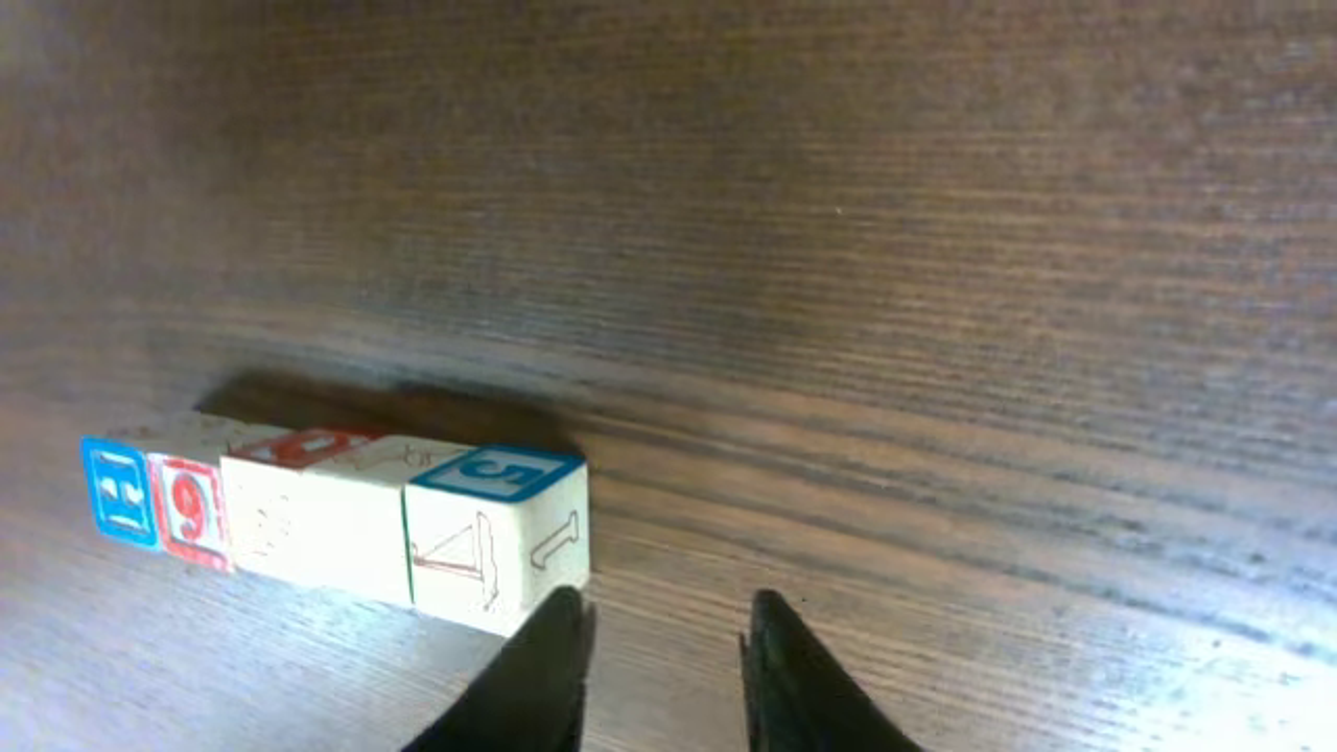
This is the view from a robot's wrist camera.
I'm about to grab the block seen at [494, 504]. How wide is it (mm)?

Approx. 39 mm.

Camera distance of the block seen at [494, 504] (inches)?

Approx. 5.3 in.

